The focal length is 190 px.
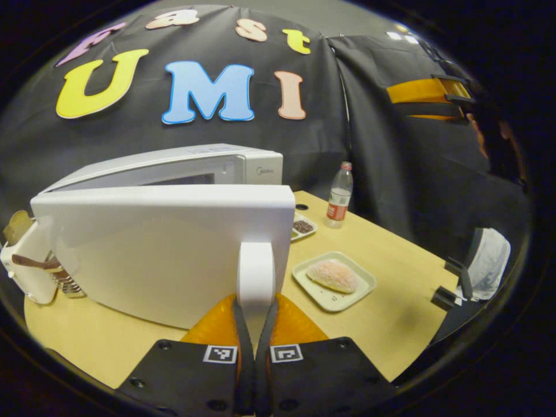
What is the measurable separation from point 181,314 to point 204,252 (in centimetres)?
13.4

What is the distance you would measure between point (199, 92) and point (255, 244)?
2.185 ft

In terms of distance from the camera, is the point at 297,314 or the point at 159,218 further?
the point at 159,218

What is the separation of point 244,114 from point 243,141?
0.418 feet

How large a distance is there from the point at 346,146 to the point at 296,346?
1163mm

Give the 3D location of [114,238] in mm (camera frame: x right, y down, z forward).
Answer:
(-152, 31, 121)

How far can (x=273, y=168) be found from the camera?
1.044 ft

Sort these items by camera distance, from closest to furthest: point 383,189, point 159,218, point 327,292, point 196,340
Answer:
point 196,340 → point 159,218 → point 327,292 → point 383,189

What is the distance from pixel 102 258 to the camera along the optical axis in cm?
12.7

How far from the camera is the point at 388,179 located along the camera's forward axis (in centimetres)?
84.7

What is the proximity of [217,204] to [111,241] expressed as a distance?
0.403ft

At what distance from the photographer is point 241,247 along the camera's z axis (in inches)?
5.20

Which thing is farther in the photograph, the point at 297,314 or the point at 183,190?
the point at 183,190

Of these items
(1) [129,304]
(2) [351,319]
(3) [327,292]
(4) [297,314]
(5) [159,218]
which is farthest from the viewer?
(3) [327,292]

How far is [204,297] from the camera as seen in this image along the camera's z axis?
0.163 metres

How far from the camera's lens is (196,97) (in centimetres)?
49.5

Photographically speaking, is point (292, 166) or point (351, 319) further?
point (292, 166)

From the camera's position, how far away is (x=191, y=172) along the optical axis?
25.6cm

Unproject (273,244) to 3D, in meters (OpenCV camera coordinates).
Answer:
(-0.003, 0.031, 0.141)

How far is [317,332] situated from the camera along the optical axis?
7.9cm

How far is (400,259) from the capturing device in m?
0.454

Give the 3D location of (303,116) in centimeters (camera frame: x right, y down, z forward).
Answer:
(14.1, -51.6, 80.8)

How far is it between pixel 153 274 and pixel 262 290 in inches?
4.76
